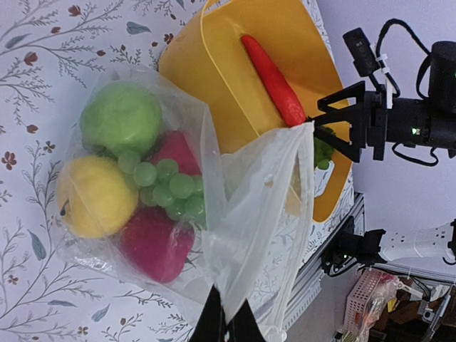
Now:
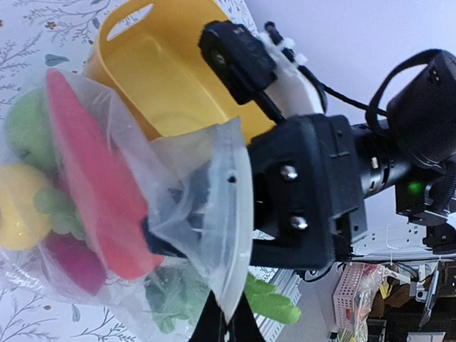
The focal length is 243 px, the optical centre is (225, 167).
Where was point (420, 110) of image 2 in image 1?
moved
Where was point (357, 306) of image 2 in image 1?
[368, 311]
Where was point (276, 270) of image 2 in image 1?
[307, 259]
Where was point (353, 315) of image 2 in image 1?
[361, 320]
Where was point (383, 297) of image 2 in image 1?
[389, 310]
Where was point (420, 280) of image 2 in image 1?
[430, 300]
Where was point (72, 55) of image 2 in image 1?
[154, 26]
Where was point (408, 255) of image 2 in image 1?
[426, 273]
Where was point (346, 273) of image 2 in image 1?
[364, 277]
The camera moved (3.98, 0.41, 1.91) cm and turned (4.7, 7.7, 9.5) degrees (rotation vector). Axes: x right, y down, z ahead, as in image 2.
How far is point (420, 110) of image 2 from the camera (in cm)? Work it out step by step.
Same point in image 1: it moved, so can't triangulate
Depth by eye: about 10.4 cm
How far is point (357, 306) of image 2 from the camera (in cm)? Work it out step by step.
Same point in image 1: (368, 311)
Lens distortion: too large to triangulate
Depth by eye: about 65.0 cm
